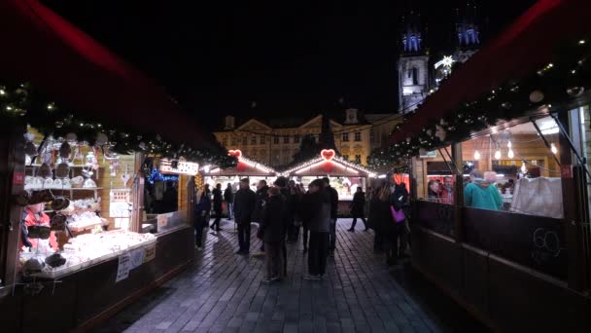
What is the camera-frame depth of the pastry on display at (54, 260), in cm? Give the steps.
Edge pixels: (45, 260), (66, 260)
True size parallel to the image plane ≈ 23.8 cm
Apparent size = 66 - 45 = 21 px
Focal length ≈ 350 px
Distance = focal length · true size / apparent size = 350 · 23.8 / 21 = 396.7 cm
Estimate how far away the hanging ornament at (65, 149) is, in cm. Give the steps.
Edge pixels: (65, 141), (65, 158)
True size parallel to the image plane ≈ 22.1 cm
Apparent size = 158 - 141 = 17 px
Distance = focal length · true size / apparent size = 350 · 22.1 / 17 = 455.0 cm
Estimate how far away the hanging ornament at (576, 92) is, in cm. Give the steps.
Edge pixels: (567, 93), (585, 89)
True size parallel to the image plane ≈ 14.8 cm
Apparent size = √((585 - 567)² + (93 - 89)²) = 18 px
Distance = focal length · true size / apparent size = 350 · 14.8 / 18 = 287.8 cm
